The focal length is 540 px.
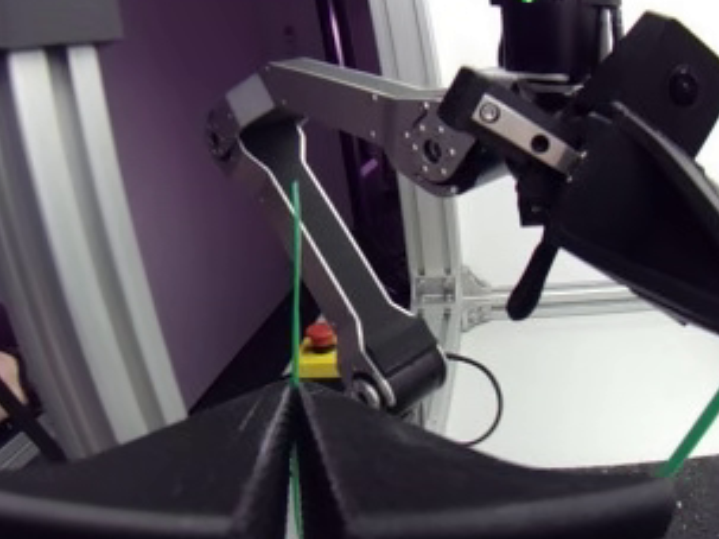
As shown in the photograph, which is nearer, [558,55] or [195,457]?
[195,457]

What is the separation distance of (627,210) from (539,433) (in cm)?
44.9

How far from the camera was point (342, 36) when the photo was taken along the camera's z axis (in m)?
2.838

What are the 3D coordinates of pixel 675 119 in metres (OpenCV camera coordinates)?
(0.125, -0.056, 0.179)

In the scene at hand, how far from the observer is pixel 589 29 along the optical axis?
21.7 centimetres

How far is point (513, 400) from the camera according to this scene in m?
0.612

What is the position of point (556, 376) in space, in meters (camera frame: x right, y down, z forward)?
(0.249, 0.134, 0.640)

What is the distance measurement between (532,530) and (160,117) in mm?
2055

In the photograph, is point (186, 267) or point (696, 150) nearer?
point (696, 150)

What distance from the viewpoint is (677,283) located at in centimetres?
13.1

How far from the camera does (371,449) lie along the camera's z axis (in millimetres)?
66

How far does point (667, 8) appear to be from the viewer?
62.0 cm

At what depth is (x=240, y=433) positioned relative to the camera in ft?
0.243

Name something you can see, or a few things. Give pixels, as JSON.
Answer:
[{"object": "tie", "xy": [297, 283]}]

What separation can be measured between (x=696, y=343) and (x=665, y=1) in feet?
1.571

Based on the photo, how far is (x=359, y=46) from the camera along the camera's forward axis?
9.591ft

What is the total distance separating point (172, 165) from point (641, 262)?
1.988 metres

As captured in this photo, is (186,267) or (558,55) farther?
(186,267)
